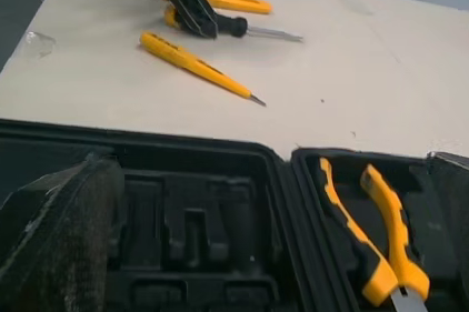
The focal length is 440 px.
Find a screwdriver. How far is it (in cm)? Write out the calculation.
Position in the image: (161, 48)
Edges: (140, 37), (252, 93)
Size in pixels = √((252 − 140)² + (93 − 37)²) = 125 px
Physical size ≈ 10.8 cm
Distance = focal length × physical size ÷ size in pixels = 440 × 10.8 ÷ 125 = 38.0 cm
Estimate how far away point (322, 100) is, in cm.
38.1
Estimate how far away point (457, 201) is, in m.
0.087
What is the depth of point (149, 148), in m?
0.248
